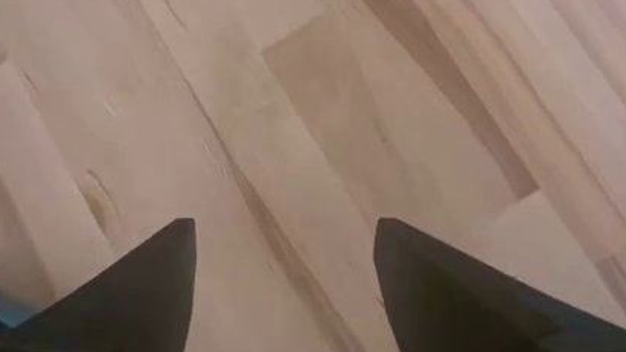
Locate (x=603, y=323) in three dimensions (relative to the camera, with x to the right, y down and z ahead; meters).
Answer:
(0.037, 0.019, 0.069)

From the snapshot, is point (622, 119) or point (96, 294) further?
point (622, 119)

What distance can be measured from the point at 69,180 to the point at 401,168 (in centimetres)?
20.0

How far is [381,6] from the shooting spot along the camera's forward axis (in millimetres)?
295

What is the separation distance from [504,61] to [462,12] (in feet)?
0.122

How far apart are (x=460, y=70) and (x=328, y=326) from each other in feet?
0.541

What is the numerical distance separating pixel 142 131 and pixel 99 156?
0.031m

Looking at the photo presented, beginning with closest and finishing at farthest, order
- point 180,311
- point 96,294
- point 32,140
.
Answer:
point 96,294, point 180,311, point 32,140

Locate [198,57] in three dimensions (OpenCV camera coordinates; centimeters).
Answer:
(-7.0, -7.2, 29.3)

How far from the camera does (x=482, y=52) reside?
296 mm

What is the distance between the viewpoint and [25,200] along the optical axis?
0.948ft

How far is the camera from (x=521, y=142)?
0.294 m

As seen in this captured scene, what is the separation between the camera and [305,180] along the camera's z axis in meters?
0.291

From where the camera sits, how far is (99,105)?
29.1 cm

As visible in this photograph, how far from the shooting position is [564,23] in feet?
0.975

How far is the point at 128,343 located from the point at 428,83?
262 mm

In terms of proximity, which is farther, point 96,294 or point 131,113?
point 131,113

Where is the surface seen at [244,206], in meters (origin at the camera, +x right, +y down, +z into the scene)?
(-0.041, 0.018, 0.290)

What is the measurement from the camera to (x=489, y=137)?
0.294 m

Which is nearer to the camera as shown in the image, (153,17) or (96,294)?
(96,294)

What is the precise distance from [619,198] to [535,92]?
73mm

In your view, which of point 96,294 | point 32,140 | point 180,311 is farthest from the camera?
point 32,140

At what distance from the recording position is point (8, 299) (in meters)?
0.284
